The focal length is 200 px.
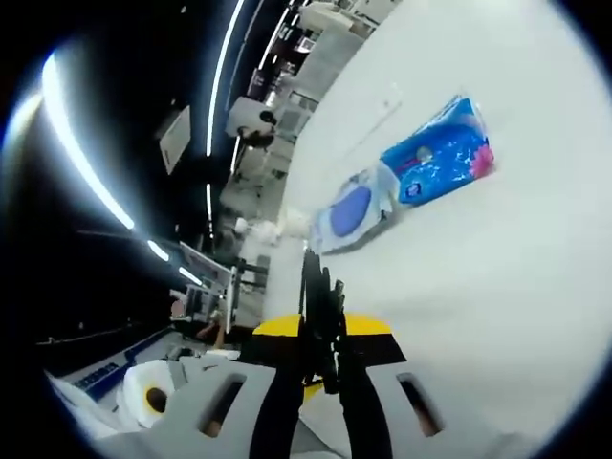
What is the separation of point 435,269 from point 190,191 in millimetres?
5442

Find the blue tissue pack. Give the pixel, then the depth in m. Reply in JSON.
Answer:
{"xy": [438, 153], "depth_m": 0.183}

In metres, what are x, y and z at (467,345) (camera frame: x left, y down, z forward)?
(-0.121, 0.099, 0.107)

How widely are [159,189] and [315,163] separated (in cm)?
405.0

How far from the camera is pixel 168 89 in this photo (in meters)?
2.136

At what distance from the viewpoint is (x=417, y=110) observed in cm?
24.2

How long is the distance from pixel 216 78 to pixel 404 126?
4778 millimetres

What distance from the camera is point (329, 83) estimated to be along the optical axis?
0.942 m

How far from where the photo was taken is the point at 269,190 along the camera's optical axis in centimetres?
519.2

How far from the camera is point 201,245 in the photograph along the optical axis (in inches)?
197.33

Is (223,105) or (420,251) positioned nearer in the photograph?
(420,251)

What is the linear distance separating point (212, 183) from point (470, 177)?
18.851 feet

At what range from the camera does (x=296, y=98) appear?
10.268 ft

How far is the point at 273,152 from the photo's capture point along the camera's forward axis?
397.7 cm

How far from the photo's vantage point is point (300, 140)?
105.4cm

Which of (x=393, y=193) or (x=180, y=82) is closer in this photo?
(x=393, y=193)

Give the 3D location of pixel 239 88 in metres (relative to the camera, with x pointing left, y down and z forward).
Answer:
(2.006, -3.483, 4.073)

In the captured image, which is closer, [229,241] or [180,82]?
[180,82]

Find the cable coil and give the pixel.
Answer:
[320, 311]
